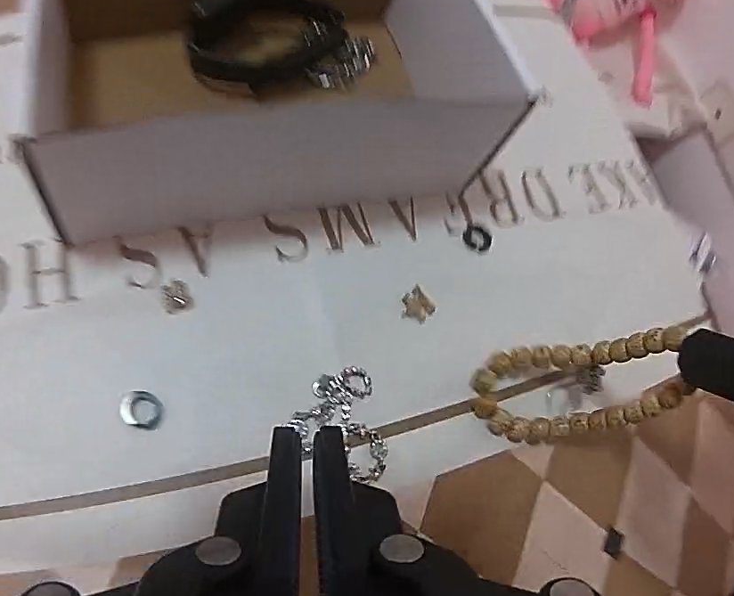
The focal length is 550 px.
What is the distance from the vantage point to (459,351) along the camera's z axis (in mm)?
223

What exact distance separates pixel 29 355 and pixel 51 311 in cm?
1.9

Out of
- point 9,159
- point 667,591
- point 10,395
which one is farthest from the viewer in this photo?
point 667,591

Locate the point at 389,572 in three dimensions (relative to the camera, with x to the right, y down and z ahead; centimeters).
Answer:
(0.4, 4.1, 7.5)

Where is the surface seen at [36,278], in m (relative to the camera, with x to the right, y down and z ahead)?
(-0.125, -0.008, 0.182)

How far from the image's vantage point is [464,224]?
0.246 meters

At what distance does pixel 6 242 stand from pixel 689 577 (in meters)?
0.356

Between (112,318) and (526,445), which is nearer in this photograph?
(112,318)

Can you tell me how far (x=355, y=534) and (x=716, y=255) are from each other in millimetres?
903

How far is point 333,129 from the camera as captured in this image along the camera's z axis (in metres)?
0.173

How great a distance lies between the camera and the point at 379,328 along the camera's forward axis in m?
0.216

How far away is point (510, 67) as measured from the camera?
19.4cm

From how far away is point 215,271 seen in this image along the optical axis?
8.05 inches

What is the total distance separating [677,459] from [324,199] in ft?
0.712

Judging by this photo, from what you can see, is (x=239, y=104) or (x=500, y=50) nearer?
(x=500, y=50)

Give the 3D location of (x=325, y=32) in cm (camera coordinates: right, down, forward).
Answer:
(-1.7, -12.4, 23.5)

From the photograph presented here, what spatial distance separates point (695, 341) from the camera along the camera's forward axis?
157 millimetres

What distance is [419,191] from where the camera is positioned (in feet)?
0.781

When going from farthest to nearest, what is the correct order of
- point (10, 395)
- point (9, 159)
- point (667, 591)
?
point (667, 591) → point (9, 159) → point (10, 395)

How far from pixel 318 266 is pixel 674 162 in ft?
2.727

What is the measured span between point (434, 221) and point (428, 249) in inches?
0.59

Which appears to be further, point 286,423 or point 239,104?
point 239,104

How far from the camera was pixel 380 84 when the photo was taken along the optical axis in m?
0.260
